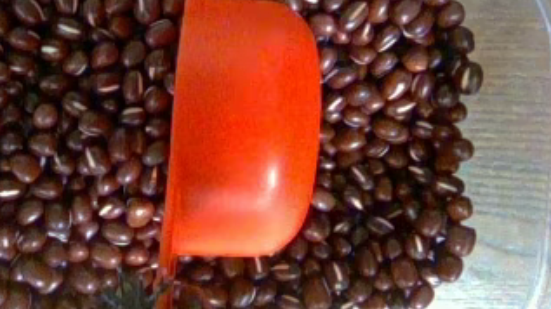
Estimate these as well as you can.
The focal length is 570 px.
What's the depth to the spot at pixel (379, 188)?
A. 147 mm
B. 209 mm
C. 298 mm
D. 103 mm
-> A
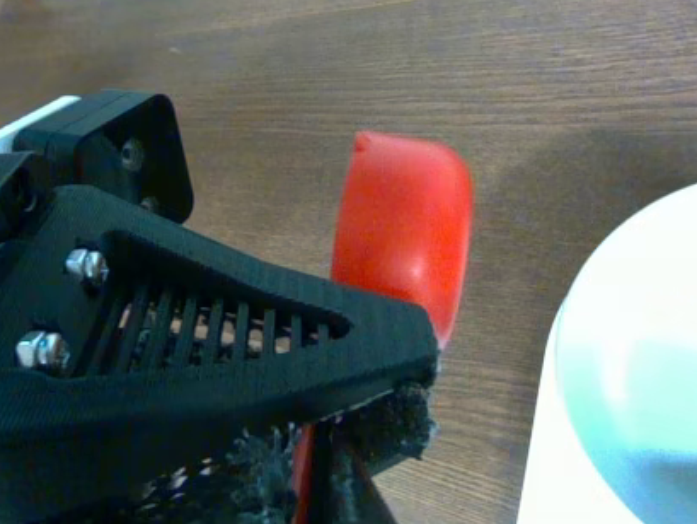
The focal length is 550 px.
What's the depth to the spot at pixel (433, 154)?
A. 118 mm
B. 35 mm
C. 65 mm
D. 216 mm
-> A
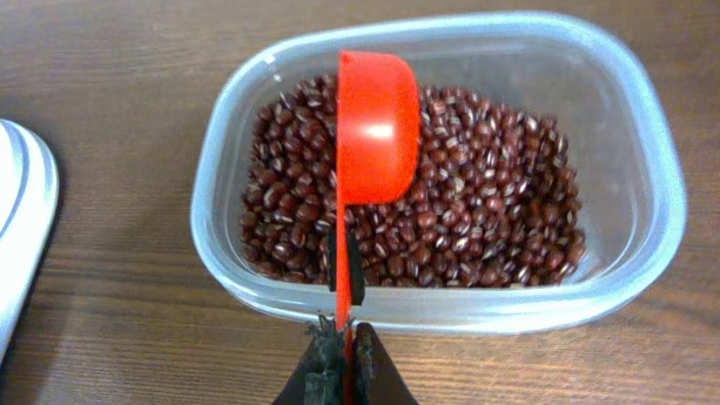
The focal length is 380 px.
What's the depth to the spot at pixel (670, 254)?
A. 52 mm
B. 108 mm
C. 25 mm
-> B
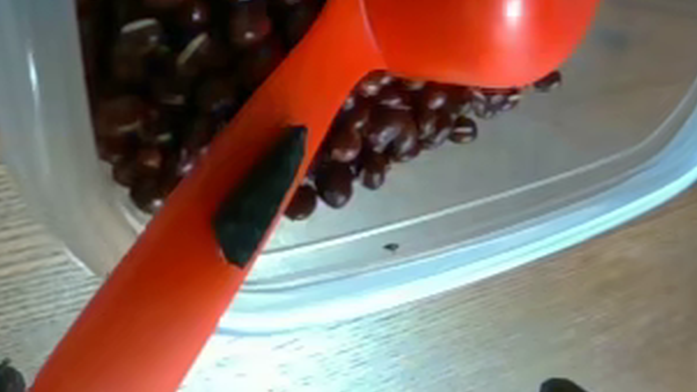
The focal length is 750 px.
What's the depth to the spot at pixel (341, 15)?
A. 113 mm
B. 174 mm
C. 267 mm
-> A
